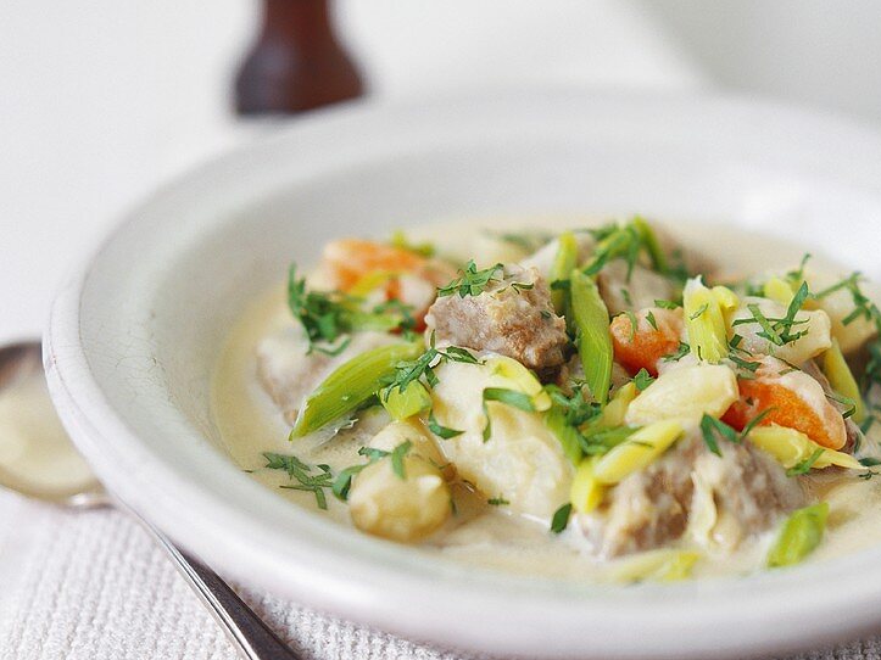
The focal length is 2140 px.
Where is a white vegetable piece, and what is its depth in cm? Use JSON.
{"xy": [507, 445], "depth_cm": 48.6}
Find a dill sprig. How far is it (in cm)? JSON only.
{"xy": [341, 314], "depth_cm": 54.7}
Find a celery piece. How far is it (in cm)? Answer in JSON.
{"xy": [591, 333], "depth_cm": 50.9}
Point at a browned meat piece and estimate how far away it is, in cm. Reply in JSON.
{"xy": [689, 493], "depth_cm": 47.2}
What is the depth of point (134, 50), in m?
0.834
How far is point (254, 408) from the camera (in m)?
0.529
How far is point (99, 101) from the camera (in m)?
0.785
